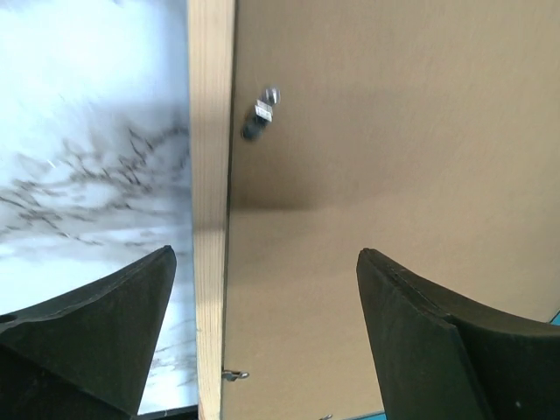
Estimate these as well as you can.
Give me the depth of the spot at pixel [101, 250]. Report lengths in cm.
16.4 cm
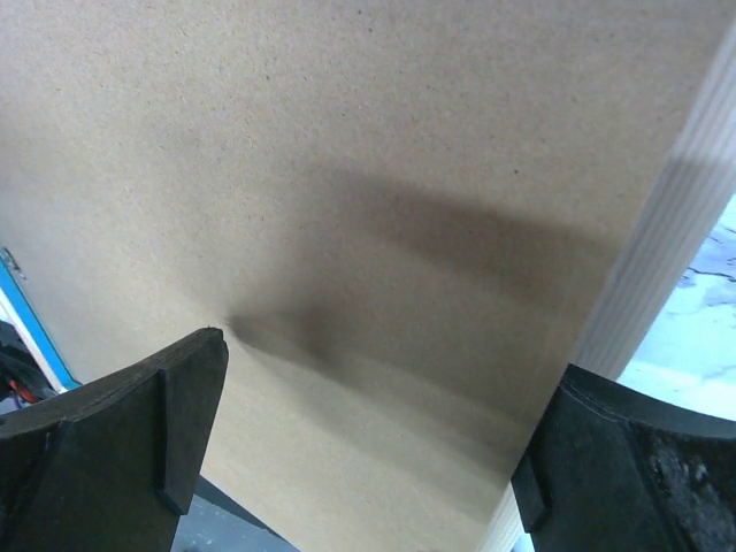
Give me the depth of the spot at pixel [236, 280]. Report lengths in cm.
14.3 cm
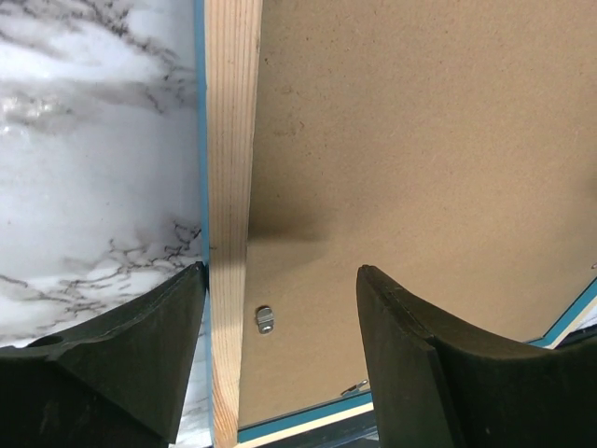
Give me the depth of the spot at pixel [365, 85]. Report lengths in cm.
13.2 cm
